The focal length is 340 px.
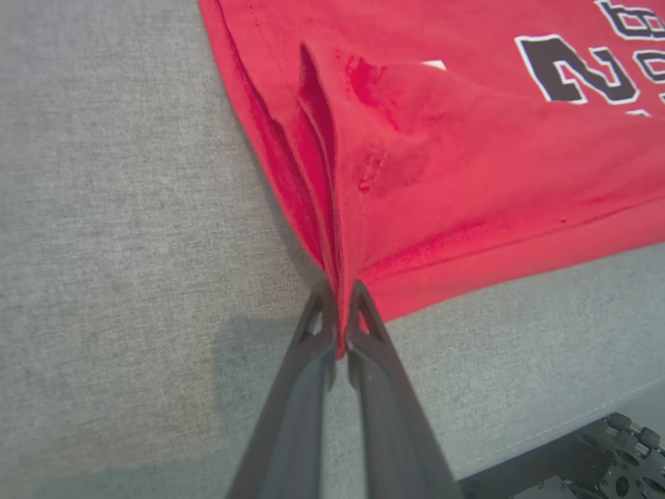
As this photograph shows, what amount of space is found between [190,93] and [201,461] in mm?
136

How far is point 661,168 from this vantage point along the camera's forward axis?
167 mm

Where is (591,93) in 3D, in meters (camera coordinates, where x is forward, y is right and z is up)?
(0.171, 0.137, 0.083)

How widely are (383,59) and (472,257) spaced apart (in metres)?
0.09

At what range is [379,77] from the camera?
13.0 centimetres

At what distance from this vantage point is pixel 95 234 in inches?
4.65

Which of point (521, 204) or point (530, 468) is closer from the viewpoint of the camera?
point (521, 204)

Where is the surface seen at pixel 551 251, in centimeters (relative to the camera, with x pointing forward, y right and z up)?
(15.4, 10.4, -0.1)

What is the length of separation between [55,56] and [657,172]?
0.28 meters

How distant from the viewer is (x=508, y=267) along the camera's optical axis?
15.0 cm

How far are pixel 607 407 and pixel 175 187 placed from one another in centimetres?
24.9

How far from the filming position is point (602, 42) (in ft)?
0.60

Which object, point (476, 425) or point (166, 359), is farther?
point (476, 425)

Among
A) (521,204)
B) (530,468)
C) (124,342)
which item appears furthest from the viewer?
(530,468)

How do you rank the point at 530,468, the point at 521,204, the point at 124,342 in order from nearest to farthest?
the point at 124,342
the point at 521,204
the point at 530,468

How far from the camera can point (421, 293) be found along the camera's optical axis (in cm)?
14.1

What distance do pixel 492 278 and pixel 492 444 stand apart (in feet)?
0.27

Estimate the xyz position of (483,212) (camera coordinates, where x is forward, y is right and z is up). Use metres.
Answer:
(0.143, 0.065, 0.016)

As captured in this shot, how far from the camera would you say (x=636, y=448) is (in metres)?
0.38

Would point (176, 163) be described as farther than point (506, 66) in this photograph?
No

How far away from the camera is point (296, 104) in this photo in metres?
0.13

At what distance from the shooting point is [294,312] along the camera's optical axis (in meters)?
0.13

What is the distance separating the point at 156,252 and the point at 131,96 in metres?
0.06
